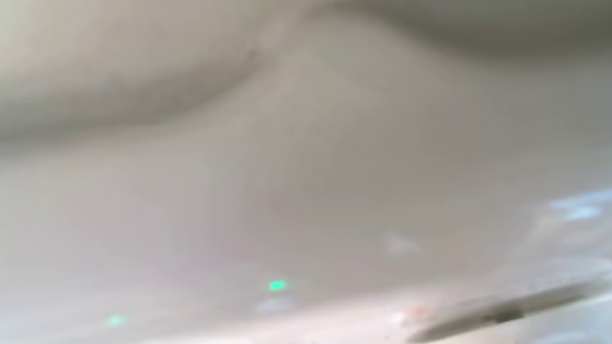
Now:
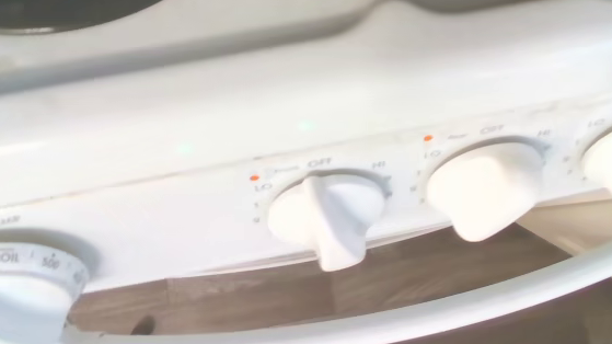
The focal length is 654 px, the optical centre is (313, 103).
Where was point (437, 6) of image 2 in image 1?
[459, 17]
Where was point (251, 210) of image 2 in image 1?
out of view
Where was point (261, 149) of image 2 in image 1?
out of view
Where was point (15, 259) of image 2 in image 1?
out of view
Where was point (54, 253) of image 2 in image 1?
out of view
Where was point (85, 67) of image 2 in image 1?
out of view
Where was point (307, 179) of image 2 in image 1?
out of view
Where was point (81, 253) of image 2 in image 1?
out of view
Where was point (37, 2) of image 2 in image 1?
out of view
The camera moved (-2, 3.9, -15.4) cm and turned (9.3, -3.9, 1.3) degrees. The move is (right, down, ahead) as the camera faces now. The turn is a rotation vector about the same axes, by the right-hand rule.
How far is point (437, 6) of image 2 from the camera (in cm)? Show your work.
Match in image 1: (459, 17)
Lens distortion: small
With the camera's turn undone = (459, 17) rotated by (-9.3, 3.9, -1.3) degrees = (504, 119)
Shift in y = 119 - 6 = 113 px
Pixels from centre = 119 - 103 = 16 px
Depth = (focal length · move down - pixels from centre · move ahead) / shift = (654 · 3.9 - 16 · (-15.4)) / 113 = (2550.6 - (-246.4)) / 113 = 2797 / 113 = 24.8 cm
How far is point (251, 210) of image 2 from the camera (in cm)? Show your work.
Match in image 1: out of view, so can't triangulate
Depth ≈ 27.4 cm
